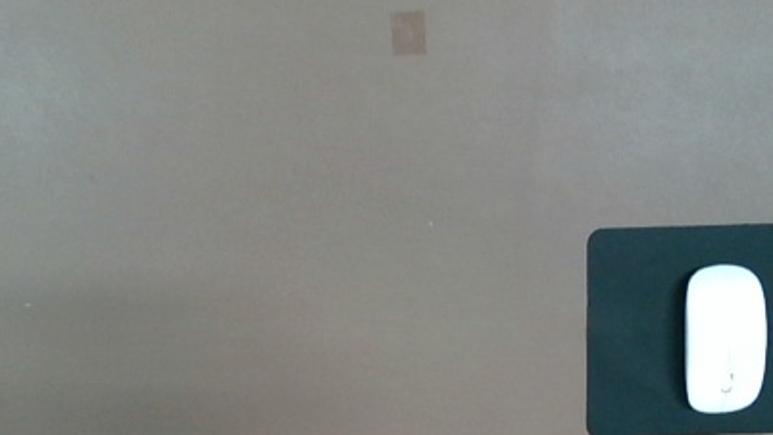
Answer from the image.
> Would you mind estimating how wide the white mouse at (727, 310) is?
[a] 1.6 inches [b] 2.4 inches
b
